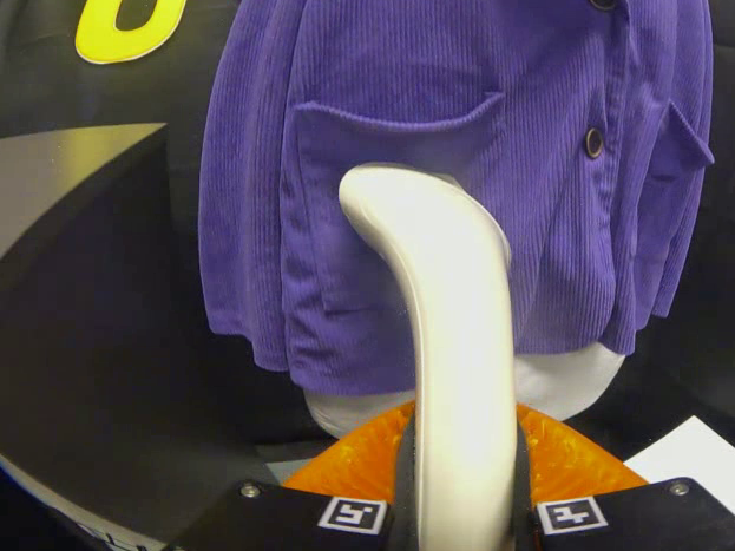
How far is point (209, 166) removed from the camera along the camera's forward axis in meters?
0.252

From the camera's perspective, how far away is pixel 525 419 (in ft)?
0.383

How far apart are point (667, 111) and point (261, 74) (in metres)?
0.275

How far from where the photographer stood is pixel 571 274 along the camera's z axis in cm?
24.3

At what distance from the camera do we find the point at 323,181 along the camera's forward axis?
22.2 centimetres

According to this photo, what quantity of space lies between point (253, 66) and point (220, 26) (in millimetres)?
611

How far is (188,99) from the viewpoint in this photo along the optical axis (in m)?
0.654

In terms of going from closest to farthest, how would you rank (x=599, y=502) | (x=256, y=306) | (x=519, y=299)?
(x=599, y=502) < (x=519, y=299) < (x=256, y=306)

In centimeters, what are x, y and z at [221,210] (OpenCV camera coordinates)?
(-11.0, -5.1, 26.7)

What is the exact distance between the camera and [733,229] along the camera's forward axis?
1.520ft

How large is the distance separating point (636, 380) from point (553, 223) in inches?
31.30

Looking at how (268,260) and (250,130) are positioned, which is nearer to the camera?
(250,130)

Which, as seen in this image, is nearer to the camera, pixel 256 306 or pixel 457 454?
pixel 457 454

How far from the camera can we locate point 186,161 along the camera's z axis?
0.721 meters

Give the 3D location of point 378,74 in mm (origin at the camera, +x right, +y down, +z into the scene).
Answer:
(0, -127, 190)

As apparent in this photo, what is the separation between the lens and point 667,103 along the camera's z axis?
0.184m

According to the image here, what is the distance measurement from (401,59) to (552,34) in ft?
0.332

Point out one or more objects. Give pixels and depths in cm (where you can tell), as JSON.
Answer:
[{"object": "purple corduroy jacket", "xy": [428, 59], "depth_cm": 18.7}, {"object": "white sheet", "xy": [711, 474]}, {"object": "white garment steamer", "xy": [454, 330]}]
